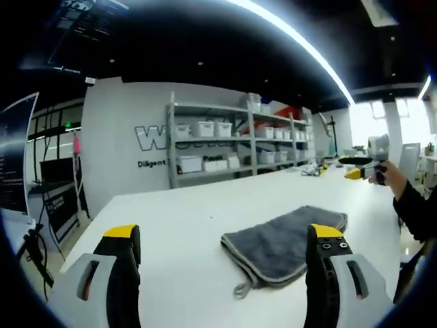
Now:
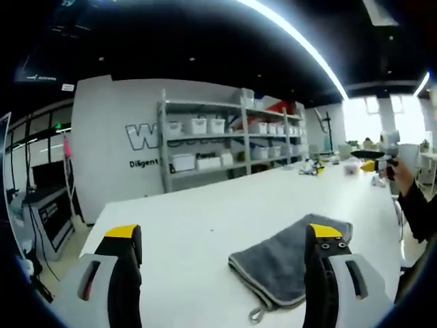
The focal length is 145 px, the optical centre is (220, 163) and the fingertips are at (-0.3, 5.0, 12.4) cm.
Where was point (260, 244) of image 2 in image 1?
[253, 227]
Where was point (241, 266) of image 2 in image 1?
[232, 244]
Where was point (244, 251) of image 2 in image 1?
[237, 232]
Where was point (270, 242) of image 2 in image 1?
[264, 227]
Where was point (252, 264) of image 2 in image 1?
[243, 243]
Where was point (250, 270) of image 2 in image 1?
[240, 248]
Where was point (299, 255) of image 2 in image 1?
[291, 238]
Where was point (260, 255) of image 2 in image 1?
[252, 236]
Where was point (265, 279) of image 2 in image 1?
[254, 257]
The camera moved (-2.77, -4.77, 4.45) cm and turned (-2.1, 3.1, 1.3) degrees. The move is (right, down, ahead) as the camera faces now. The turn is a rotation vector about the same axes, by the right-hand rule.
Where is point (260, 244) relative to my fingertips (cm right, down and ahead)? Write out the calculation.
Same point in image 1: (253, 227)
Lens distortion: too large to triangulate
Estimated depth ≈ 31.2 cm
Right of the camera ≈ 9.9 cm
Down from the camera ≈ 20.1 cm
From the fingertips = (right, down, depth) - fingertips = (9.9, 20.1, 31.2) - (-0.3, 5.0, 12.4) = (10.2, 15.1, 18.8) cm
If I closed now, would that point be between the fingertips? no
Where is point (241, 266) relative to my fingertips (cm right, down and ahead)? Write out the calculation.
Same point in image 1: (232, 244)
Lens distortion: too large to triangulate
Estimated depth ≈ 24.3 cm
Right of the camera ≈ 4.2 cm
Down from the camera ≈ 21.2 cm
From the fingertips = (right, down, depth) - fingertips = (4.2, 21.2, 24.3) - (-0.3, 5.0, 12.4) = (4.5, 16.2, 11.9) cm
If I closed now, would that point be between the fingertips? no
